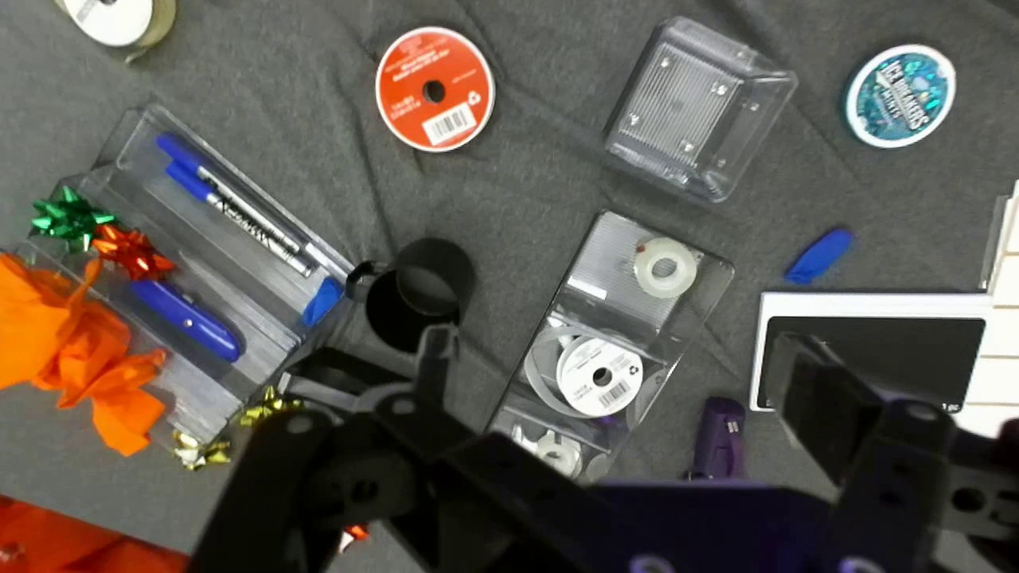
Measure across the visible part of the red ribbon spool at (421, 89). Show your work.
Physical size ≈ 10.4 cm
Edges: (375, 89), (495, 89)
Apparent size = 495 - 375 = 120 px
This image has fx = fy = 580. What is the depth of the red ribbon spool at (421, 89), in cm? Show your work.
Distance = focal length * physical size / apparent size = 580 * 10.4 / 120 = 50.3 cm
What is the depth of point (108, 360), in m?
0.55
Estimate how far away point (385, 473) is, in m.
0.11
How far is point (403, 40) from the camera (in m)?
0.49
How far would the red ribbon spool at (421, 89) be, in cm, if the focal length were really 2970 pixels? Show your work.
Distance = focal length * physical size / apparent size = 2970 * 10.4 / 120 = 257.4 cm
